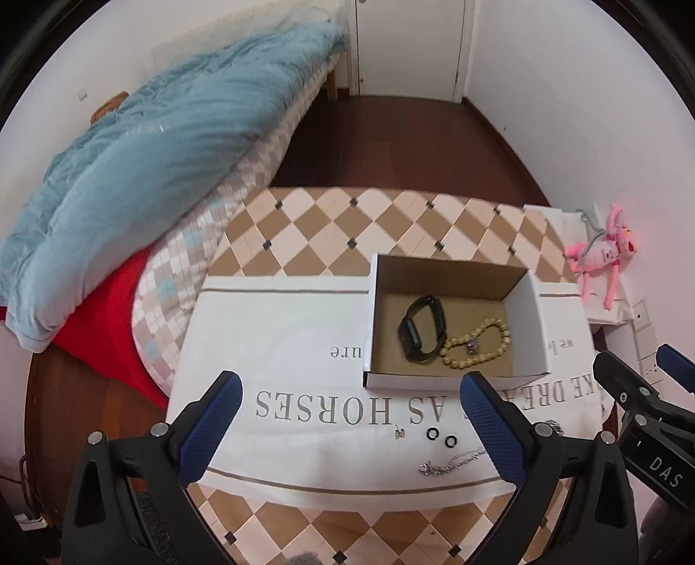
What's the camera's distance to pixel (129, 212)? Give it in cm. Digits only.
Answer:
26.1
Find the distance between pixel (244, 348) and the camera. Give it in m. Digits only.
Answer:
0.292
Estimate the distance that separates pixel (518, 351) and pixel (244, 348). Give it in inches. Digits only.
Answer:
12.5
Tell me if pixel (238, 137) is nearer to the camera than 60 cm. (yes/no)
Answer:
Yes
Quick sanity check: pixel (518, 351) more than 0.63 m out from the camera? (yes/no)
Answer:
No
